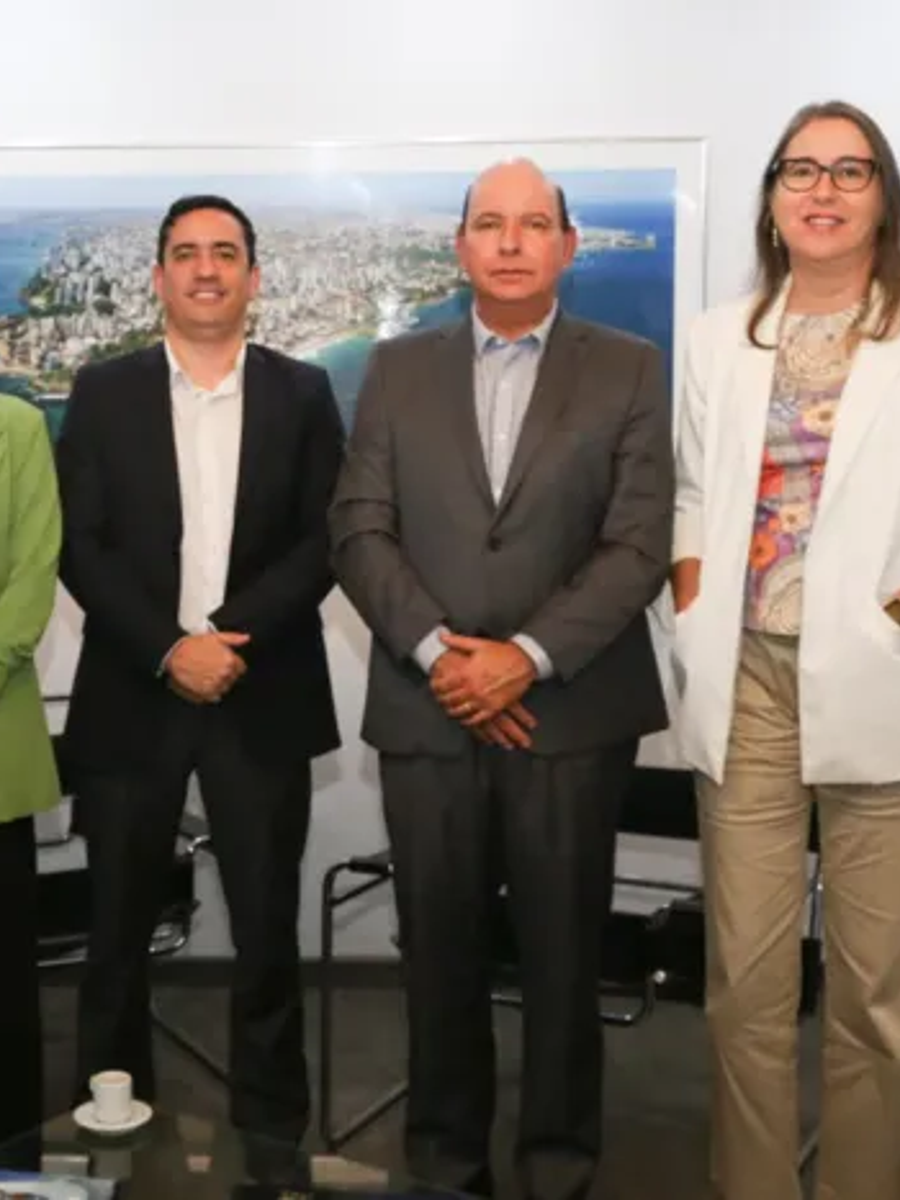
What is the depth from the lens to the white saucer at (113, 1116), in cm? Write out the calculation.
Opposite edges: (73, 1113), (154, 1113)
Physical span across the line of sight ≈ 10.9 cm
Apparent span = 154 - 73 = 81 px
Focal length ≈ 1670 px
Depth = focal length * physical span / apparent span = 1670 * 10.9 / 81 = 224.7 cm
